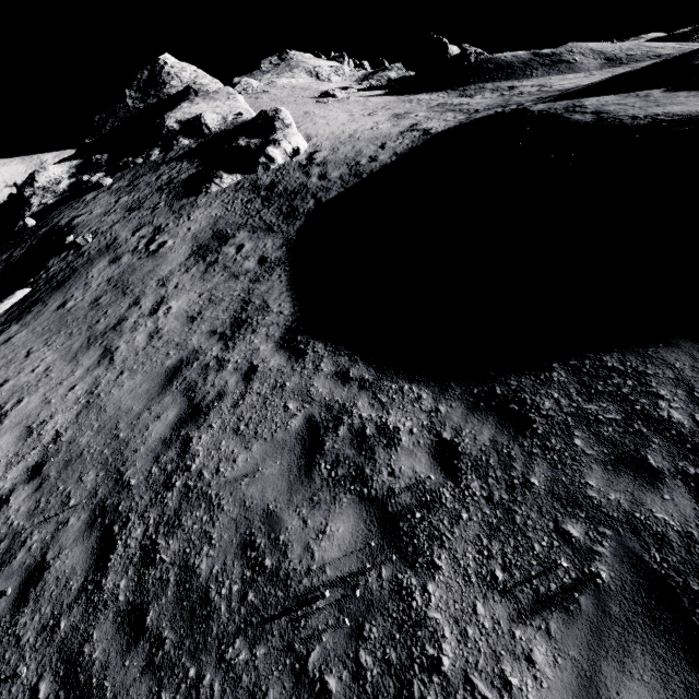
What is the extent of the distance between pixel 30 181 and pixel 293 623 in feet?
129

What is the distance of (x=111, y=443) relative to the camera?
6.33m

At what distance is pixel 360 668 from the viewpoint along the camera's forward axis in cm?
318

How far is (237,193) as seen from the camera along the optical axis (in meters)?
17.9

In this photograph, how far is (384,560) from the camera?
376cm

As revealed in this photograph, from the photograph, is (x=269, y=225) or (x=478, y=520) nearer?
(x=478, y=520)

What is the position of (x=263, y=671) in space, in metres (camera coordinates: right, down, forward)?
(-0.83, 3.11, 3.38)

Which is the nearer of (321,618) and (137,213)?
(321,618)

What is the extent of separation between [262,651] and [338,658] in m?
0.79

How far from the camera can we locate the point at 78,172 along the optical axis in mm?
29656

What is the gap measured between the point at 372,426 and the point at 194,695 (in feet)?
11.2

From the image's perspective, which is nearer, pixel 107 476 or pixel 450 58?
pixel 107 476

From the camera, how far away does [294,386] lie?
20.7 ft

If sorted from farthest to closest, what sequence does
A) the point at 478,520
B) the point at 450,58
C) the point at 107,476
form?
the point at 450,58
the point at 107,476
the point at 478,520

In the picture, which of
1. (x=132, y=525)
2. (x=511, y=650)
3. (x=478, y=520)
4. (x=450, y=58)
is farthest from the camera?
(x=450, y=58)

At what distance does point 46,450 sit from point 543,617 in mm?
8359

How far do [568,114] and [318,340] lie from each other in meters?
10.9

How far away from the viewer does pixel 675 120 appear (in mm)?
8000

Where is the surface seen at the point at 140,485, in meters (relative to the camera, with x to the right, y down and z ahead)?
(-3.24, 2.11, 5.42)

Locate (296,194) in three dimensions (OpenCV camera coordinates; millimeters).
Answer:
(-2412, -7037, 15914)

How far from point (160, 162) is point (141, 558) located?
2989cm

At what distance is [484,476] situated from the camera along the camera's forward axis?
13.8ft

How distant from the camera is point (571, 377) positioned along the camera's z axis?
4.82 metres
